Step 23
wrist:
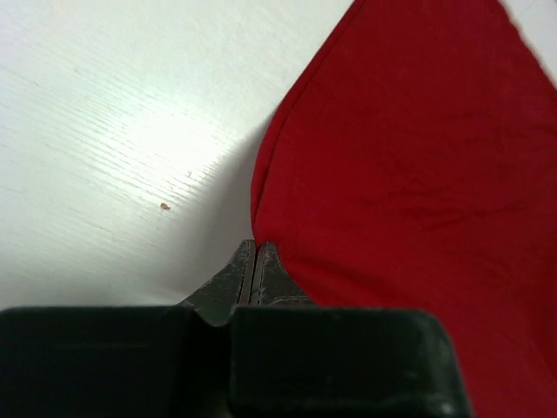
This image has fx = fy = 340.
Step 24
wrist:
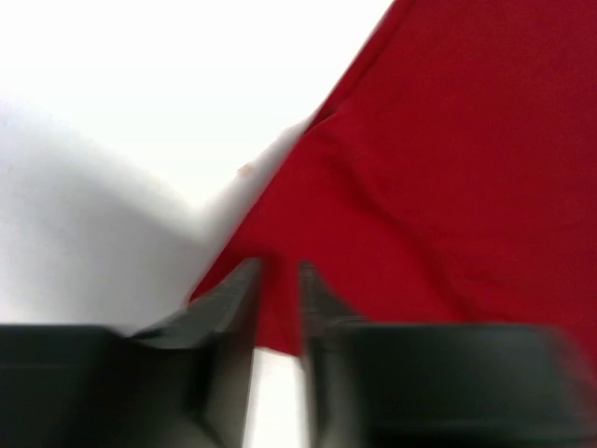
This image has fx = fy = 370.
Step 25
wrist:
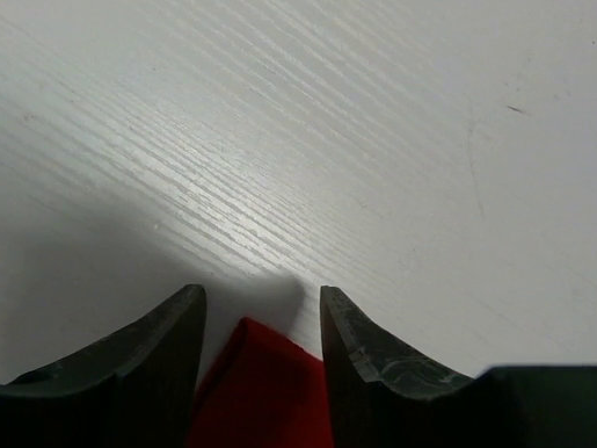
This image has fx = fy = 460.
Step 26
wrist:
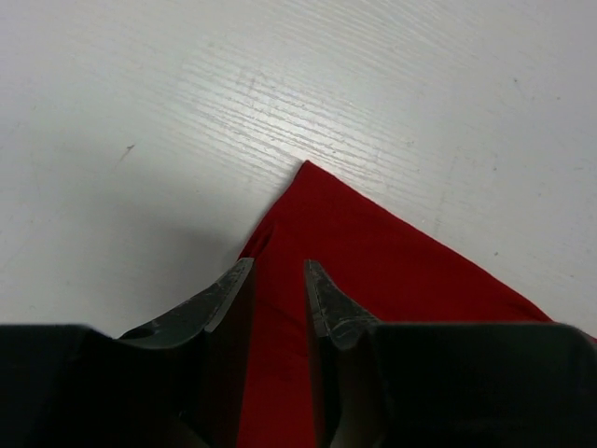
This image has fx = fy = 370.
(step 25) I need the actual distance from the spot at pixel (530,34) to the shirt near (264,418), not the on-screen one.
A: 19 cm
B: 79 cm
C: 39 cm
A
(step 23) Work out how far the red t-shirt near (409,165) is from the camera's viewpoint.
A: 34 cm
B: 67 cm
A
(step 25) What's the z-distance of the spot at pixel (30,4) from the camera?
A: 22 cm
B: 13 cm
B
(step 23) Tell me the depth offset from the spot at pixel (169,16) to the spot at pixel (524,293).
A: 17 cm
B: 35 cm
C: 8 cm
A
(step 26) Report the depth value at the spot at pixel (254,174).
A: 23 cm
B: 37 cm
A
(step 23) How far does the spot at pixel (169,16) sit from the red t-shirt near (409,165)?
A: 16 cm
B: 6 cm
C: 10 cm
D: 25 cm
D
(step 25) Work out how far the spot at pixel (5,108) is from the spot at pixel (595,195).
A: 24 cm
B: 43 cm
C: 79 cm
A
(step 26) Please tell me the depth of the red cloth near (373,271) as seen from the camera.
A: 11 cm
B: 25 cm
B
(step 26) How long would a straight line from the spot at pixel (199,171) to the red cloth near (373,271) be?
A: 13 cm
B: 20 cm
A
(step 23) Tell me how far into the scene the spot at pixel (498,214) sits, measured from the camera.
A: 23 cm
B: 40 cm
B
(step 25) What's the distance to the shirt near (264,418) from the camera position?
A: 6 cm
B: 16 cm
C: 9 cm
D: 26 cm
B
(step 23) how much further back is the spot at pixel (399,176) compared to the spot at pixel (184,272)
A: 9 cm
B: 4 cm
A
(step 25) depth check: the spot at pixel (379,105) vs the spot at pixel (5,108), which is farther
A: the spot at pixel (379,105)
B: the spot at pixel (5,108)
A
